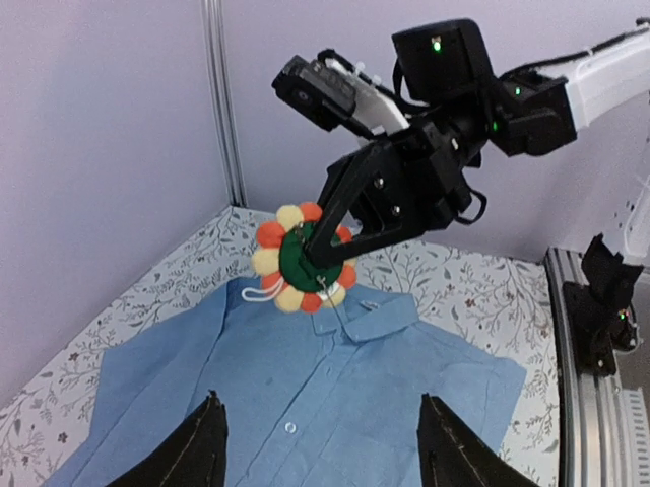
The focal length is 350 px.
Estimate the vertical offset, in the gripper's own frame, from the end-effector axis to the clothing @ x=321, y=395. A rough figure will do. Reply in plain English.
The up/down move of the end effector in its own frame that lines it up with the clothing @ x=321, y=395 is 24 cm down.
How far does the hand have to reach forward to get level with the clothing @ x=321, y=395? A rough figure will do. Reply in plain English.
Projected onto the approach axis, the distance from the fingertips to the clothing @ x=321, y=395 comes to 20 cm.
